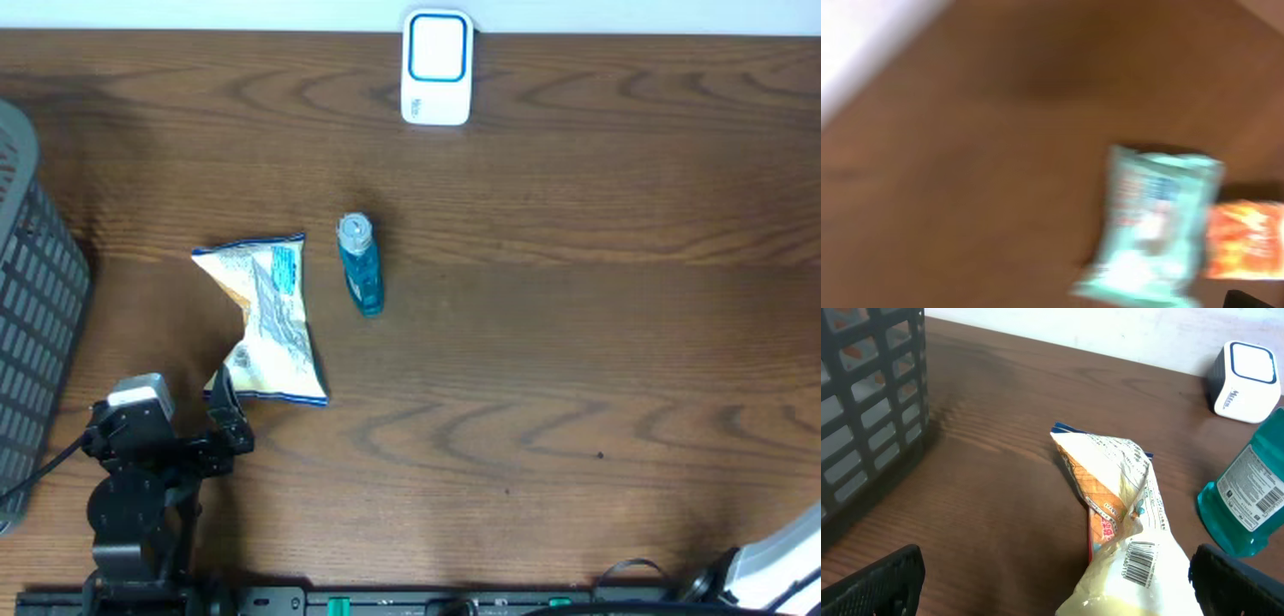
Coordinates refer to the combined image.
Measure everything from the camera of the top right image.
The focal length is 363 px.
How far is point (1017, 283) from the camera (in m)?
0.326
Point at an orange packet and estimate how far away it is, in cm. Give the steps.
Pixel: (1261, 242)
Edges: (1266, 281), (1268, 202)
Size in the image = sqrt((1268 - 1266)^2 + (281 - 202)^2) = 79 px
Actual size: about 5.9 cm
Distance from the camera = focal length * actual size / size in the image = 363 * 5.9 / 79 = 27.1 cm
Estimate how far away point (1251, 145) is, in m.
0.297
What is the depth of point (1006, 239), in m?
0.335
